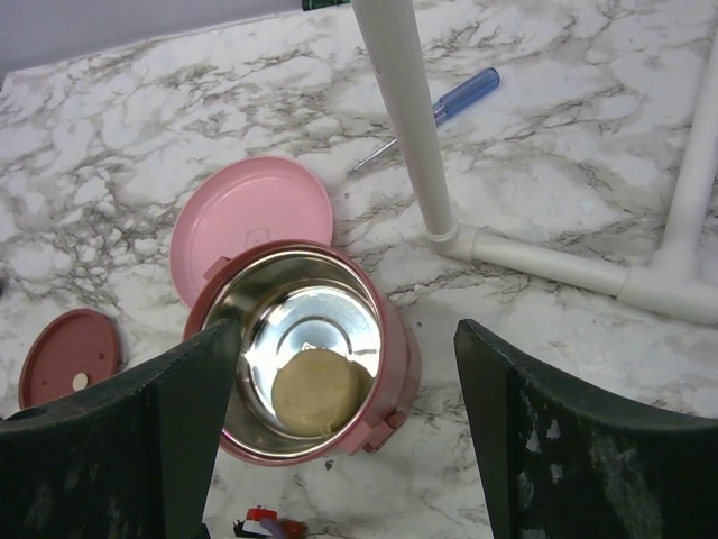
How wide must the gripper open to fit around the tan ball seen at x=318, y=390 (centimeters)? About 6 cm across.
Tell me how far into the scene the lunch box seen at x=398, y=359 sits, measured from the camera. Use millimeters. About 291 mm.
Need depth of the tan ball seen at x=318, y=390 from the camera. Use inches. Somewhere near 11 in.
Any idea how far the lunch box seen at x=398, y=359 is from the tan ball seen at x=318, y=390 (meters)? About 0.06 m, straight-line.
